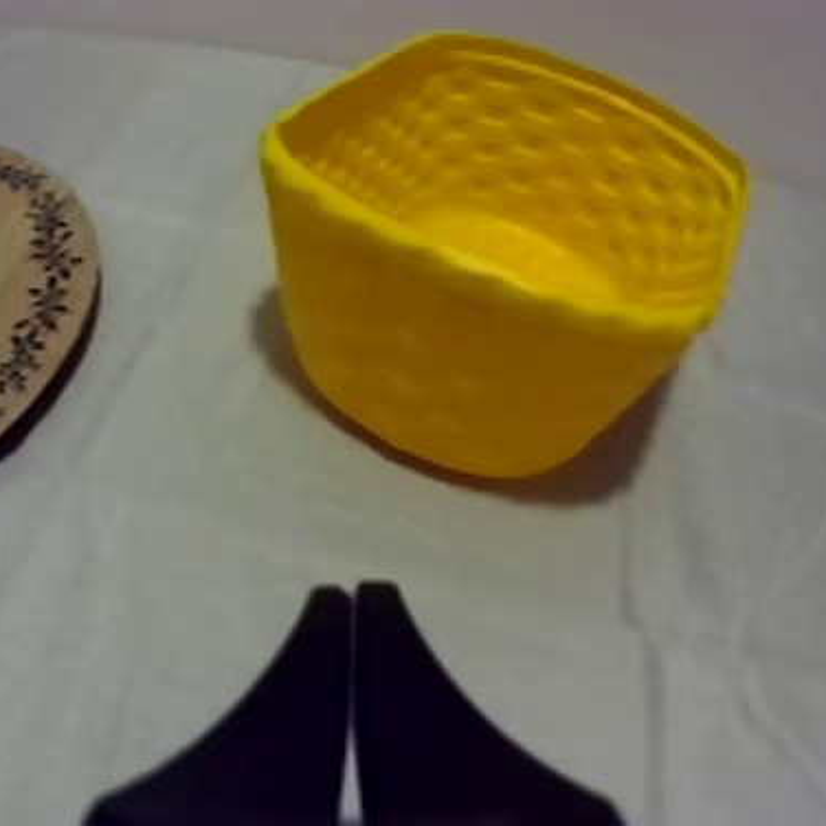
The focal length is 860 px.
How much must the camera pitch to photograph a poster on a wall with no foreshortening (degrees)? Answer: roughly 45 deg
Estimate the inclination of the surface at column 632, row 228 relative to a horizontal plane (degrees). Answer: roughly 79 deg
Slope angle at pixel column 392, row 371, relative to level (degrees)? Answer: roughly 84 deg
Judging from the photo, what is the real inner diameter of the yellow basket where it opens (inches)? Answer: roughly 9in
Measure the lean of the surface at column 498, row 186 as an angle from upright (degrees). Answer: roughly 13 deg
